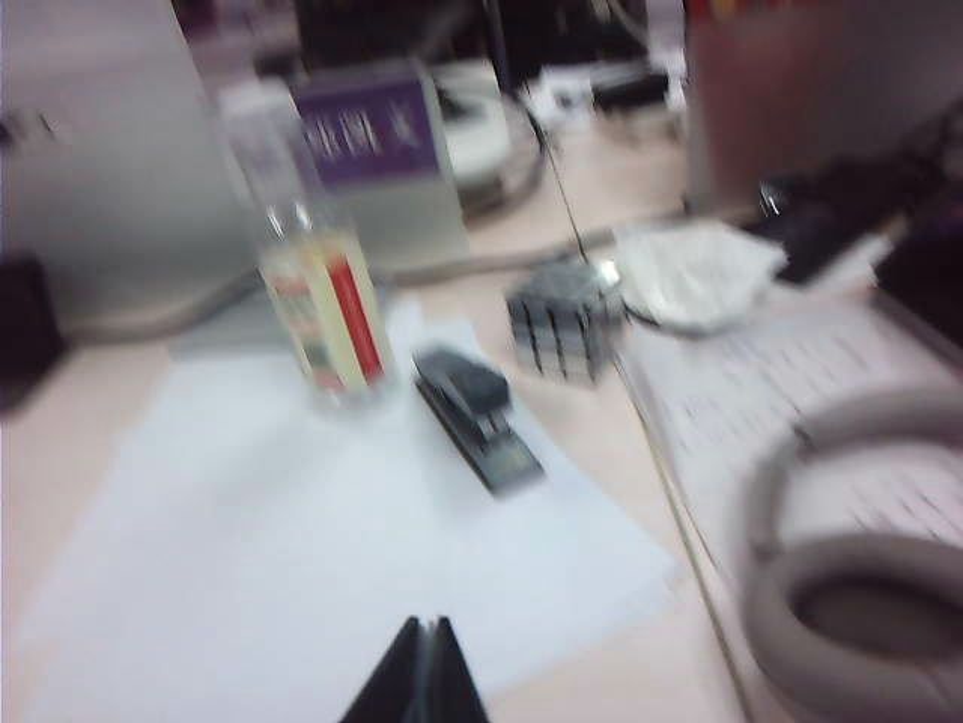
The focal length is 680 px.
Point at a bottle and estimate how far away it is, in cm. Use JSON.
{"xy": [312, 264], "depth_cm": 40.7}
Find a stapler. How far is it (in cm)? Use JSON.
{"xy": [467, 395], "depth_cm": 37.4}
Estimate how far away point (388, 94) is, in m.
0.549
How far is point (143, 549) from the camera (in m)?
0.393
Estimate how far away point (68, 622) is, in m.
0.358
